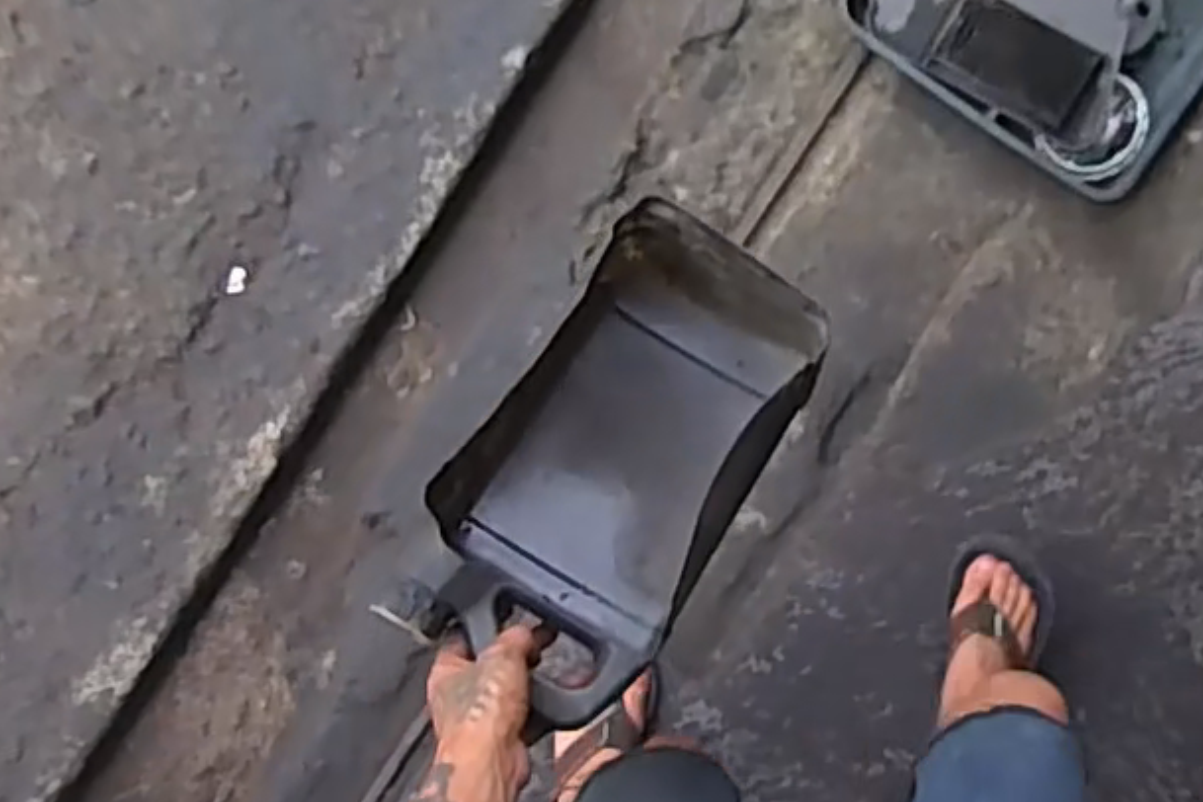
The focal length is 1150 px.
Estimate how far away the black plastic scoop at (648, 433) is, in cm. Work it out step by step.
Edge pixels: (724, 235), (433, 634)
True size ≈ 32.3 cm
Apparent size = √((724 − 433)² + (634 − 235)²) = 494 px
Distance = focal length × true size / apparent size = 1150 × 32.3 / 494 = 75.2 cm
